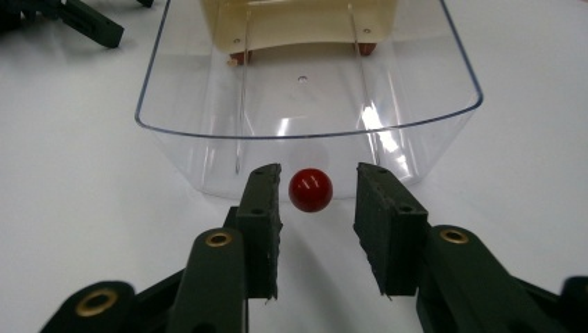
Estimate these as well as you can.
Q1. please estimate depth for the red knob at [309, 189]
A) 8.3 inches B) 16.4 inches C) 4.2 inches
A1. C

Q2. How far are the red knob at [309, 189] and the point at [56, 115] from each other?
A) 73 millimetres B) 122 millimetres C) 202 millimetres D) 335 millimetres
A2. C

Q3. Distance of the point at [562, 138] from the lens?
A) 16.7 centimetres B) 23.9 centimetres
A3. A

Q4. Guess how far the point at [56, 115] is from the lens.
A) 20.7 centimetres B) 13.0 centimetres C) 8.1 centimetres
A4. A

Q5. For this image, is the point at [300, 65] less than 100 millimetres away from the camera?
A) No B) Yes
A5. A

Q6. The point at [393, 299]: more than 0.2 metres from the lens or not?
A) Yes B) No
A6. B

